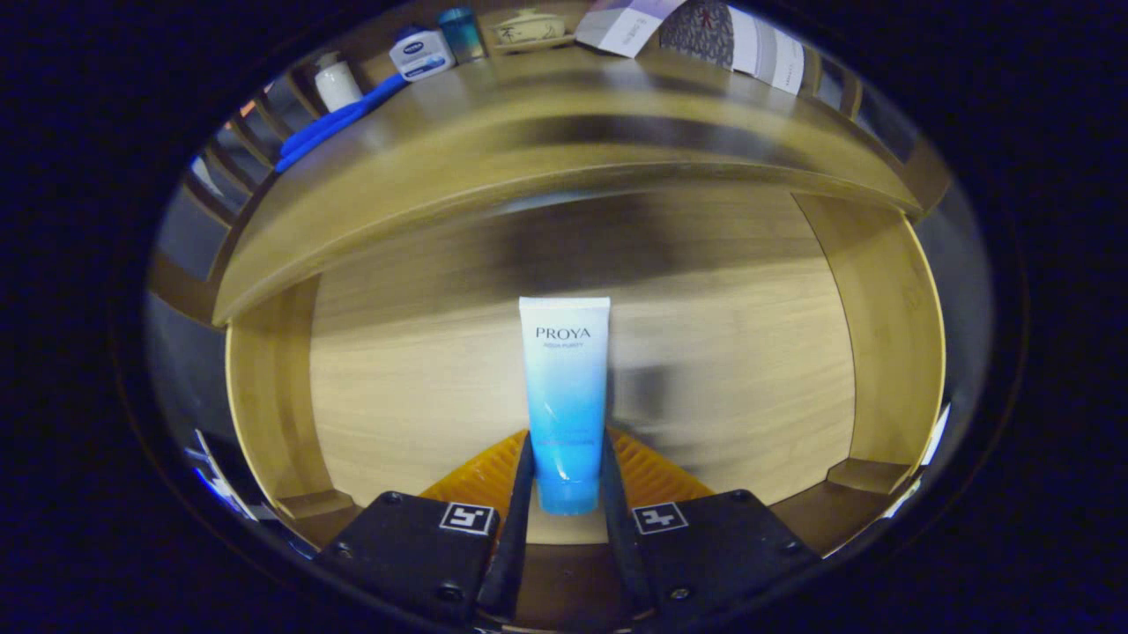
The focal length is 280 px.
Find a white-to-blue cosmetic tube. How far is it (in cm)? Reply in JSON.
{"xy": [565, 387], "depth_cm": 11.9}
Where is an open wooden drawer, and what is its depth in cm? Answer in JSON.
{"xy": [723, 370], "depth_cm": 15.1}
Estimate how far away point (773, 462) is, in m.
0.126
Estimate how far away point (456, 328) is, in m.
0.184
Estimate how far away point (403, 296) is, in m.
0.197
